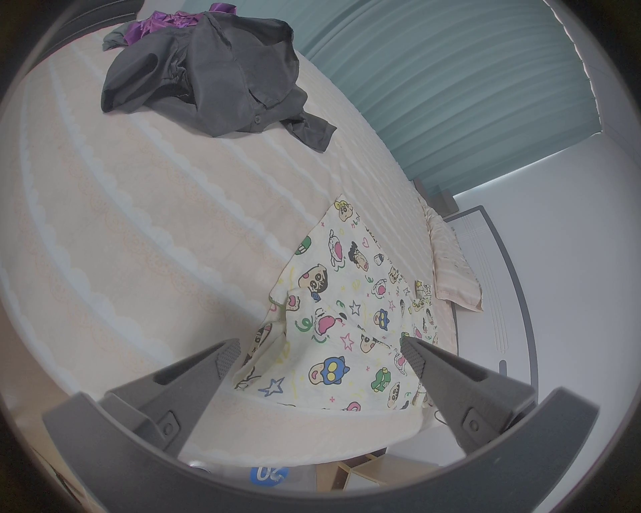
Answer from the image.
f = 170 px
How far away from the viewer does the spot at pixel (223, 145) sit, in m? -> About 0.190 metres.
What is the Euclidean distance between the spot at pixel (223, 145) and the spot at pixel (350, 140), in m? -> Approximately 0.475 metres.
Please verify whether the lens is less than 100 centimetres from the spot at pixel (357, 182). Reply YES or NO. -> YES
